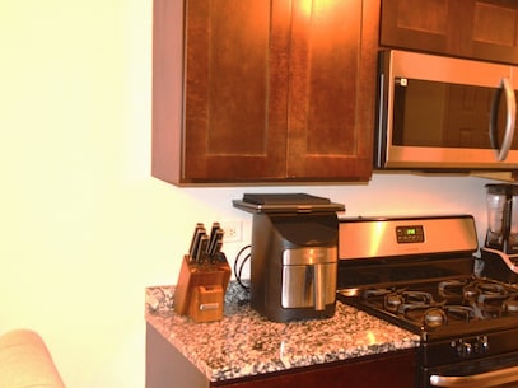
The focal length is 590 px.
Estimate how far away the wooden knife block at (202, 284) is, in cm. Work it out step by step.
Edges: (207, 259), (207, 322)
Real size ≈ 20.4 cm
Apparent size = 322 − 259 = 63 px
Depth = focal length × real size / apparent size = 590 × 20.4 / 63 = 191.0 cm
